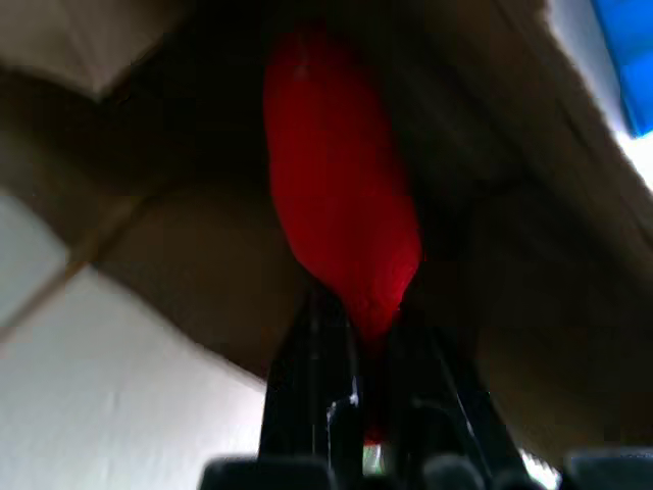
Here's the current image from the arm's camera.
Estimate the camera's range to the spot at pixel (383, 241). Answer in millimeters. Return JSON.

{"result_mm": 81}

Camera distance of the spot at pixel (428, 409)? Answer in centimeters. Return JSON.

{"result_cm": 6.0}

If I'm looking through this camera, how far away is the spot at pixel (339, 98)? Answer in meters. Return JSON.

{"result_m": 0.090}

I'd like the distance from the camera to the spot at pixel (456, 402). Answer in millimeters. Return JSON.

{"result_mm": 61}

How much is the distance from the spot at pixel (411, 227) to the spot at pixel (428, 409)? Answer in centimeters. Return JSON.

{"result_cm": 4.1}

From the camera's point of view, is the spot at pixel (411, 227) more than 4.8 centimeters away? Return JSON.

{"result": true}

